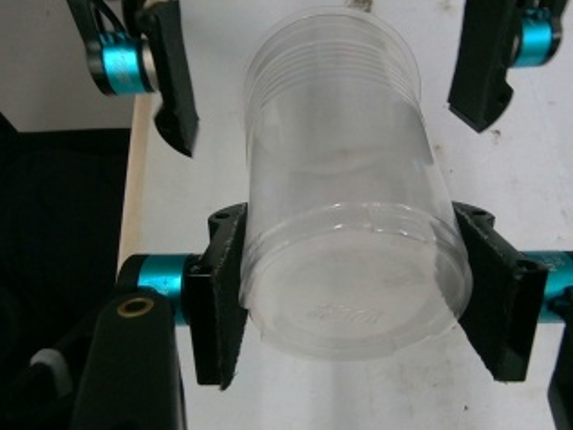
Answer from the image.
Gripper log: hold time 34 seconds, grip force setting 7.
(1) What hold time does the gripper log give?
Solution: The log gives a hold time of 34 seconds.
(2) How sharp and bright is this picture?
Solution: The picture is fairly soft and grainy, with dull, even lighting and a dark area on the left.
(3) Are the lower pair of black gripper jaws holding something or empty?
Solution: The lower jaws are positioned on either side of a clear plastic cup-like object, appearing to hold it.
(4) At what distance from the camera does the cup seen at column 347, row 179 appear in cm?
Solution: 8.3 cm
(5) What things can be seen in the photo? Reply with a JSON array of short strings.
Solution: ["clear plastic cup or stack of cups", "black gripper jaws", "bright blue metallic joints", "pale work surface"]
